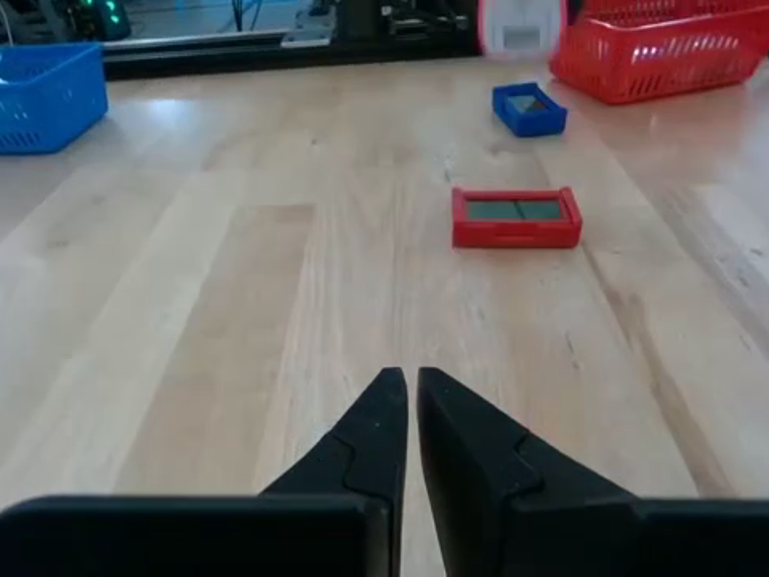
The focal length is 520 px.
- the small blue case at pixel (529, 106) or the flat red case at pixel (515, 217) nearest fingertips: the flat red case
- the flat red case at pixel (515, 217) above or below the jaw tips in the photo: above
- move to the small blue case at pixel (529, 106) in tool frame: 113 mm right / 55 mm up / 302 mm forward
